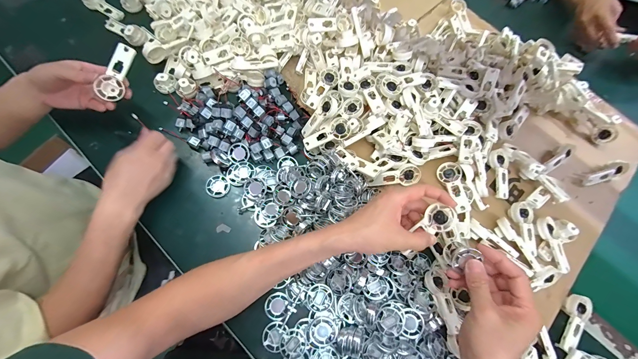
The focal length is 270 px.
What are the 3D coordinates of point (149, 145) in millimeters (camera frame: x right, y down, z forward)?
(-261, -52, 415)

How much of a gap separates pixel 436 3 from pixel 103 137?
0.829m

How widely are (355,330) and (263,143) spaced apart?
0.339 m

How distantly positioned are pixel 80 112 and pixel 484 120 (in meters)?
0.759

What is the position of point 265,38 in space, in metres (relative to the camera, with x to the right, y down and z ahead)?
(-0.111, -0.291, 0.556)

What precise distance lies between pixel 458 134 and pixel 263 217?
38.2cm

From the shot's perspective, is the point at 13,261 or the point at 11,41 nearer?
the point at 13,261

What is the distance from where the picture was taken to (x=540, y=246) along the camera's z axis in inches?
18.69

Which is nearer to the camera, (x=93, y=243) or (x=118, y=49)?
(x=93, y=243)

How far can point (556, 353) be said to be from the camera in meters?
0.411

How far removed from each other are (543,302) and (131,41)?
0.931m

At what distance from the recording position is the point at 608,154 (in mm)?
565

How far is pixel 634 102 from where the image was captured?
2.307 feet

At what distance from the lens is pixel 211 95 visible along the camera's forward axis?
533 millimetres

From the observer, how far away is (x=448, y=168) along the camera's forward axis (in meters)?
0.490

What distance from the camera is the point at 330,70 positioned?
21.05 inches

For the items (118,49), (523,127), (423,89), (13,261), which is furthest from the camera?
(523,127)

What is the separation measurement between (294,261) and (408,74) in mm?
402

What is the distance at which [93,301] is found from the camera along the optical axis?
14.77 inches

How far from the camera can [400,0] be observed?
71.3cm

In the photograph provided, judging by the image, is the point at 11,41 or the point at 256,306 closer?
the point at 256,306

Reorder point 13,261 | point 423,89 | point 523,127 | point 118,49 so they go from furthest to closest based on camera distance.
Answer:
point 523,127 → point 423,89 → point 118,49 → point 13,261

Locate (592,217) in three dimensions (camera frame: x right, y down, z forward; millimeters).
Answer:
(525, 73, 517)
